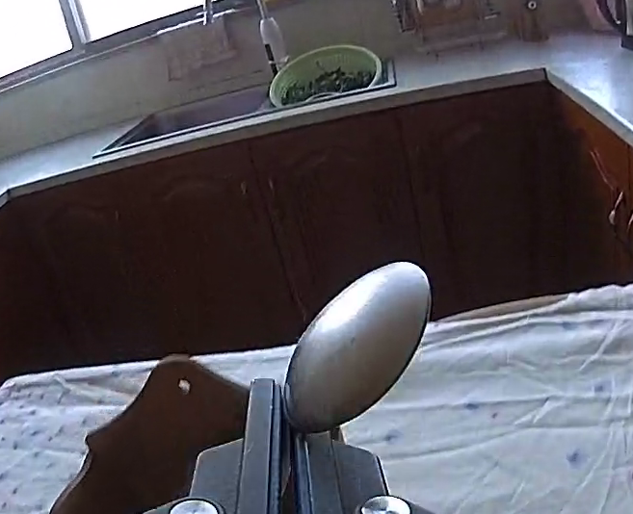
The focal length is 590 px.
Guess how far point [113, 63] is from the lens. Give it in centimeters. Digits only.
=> 187
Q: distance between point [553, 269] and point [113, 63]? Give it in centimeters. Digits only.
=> 154
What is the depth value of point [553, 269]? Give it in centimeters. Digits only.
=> 142
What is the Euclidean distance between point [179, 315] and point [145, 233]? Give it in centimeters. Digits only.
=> 26
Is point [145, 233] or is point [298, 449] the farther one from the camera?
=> point [145, 233]
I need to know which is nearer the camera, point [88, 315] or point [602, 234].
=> point [602, 234]
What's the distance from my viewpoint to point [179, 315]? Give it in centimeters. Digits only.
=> 161
